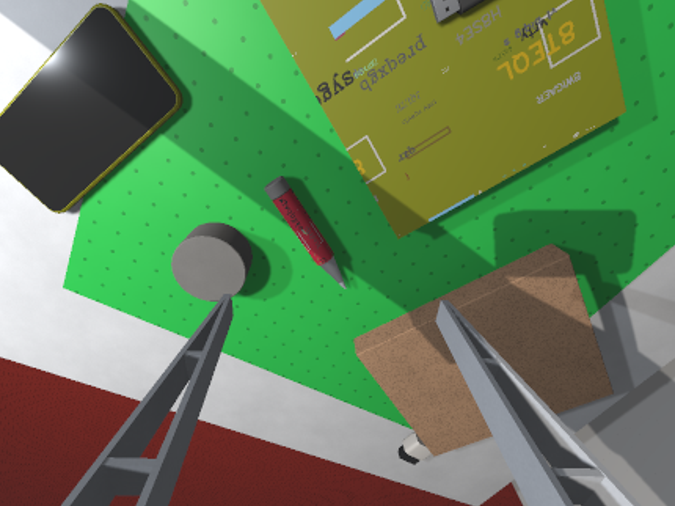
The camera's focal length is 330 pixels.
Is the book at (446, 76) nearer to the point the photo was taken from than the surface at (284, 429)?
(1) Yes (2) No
1
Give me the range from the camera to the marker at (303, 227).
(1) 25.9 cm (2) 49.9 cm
1
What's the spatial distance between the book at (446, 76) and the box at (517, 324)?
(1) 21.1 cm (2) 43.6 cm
1
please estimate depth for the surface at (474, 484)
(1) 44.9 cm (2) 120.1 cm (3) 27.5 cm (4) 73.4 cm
1
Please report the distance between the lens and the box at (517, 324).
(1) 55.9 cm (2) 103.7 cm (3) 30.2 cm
3
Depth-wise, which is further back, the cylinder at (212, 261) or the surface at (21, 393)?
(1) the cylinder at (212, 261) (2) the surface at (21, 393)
2
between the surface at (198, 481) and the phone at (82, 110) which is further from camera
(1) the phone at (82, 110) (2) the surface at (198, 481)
2
